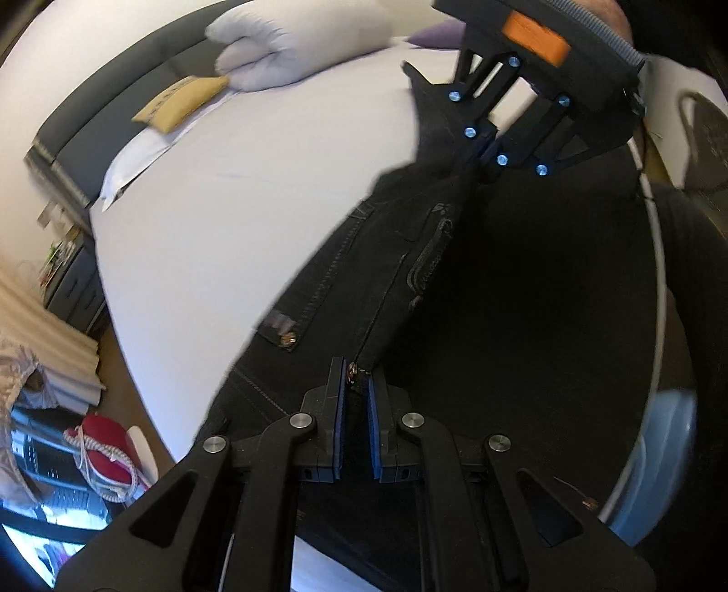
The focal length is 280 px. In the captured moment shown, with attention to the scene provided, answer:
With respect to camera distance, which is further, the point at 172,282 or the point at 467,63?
the point at 172,282

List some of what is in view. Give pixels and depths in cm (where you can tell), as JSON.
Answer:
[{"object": "rolled white duvet", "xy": [291, 49]}, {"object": "white bed sheet", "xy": [237, 191], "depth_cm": 44.0}, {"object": "black denim pants", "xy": [345, 273]}, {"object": "waistband", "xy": [280, 318]}]

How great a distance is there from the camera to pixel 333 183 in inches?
14.66

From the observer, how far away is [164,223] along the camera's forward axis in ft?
1.566

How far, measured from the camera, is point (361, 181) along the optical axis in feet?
1.175

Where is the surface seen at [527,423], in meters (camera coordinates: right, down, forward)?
(0.094, 0.072, 0.128)

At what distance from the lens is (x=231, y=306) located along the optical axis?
0.987 ft

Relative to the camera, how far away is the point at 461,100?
137 mm

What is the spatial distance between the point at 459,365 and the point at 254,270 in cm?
26.1

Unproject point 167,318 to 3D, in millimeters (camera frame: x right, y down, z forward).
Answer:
(-268, 31, 324)

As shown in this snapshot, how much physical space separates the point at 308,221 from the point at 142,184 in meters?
0.863

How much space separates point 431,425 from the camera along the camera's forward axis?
6.8cm

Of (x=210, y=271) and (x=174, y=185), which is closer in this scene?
(x=210, y=271)

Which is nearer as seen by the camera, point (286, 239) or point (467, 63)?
point (467, 63)

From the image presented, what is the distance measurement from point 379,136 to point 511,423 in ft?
1.463

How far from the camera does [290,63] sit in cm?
73.7

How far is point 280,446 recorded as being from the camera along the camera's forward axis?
62mm

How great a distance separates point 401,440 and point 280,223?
0.338 meters
